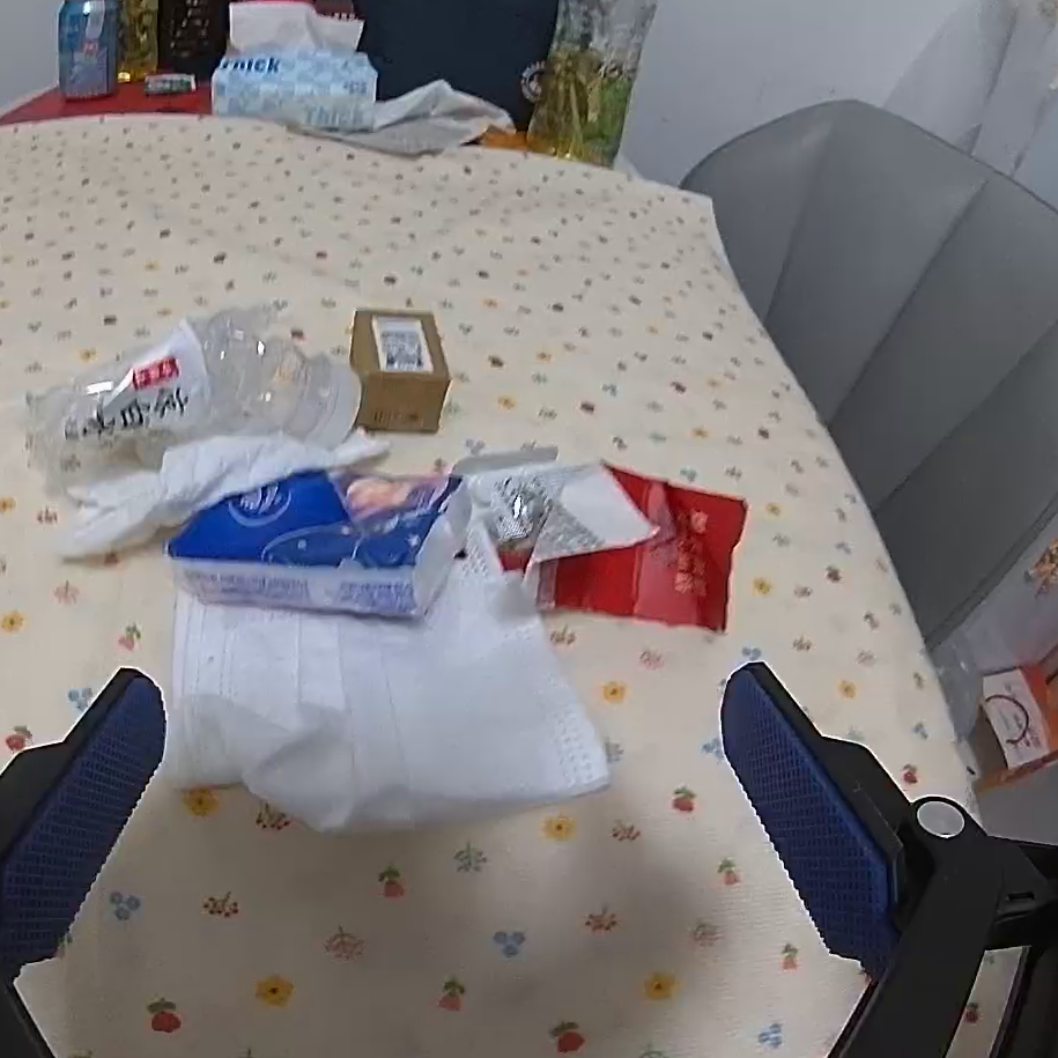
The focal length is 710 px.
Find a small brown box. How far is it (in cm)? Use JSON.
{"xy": [400, 372], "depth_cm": 24.7}
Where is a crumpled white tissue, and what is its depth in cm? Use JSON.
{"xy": [163, 500], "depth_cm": 18.5}
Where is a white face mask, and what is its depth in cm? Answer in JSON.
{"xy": [383, 719], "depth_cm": 16.3}
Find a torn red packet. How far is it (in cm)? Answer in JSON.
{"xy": [660, 557], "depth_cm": 21.4}
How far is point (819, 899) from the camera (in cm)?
6.9
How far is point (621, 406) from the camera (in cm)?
30.5
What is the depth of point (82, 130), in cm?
49.0
